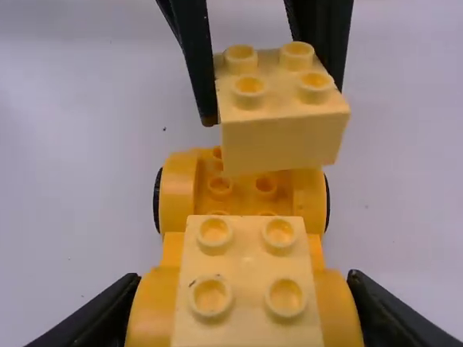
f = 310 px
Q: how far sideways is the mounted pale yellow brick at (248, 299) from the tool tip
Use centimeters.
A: 0.1 centimeters right.
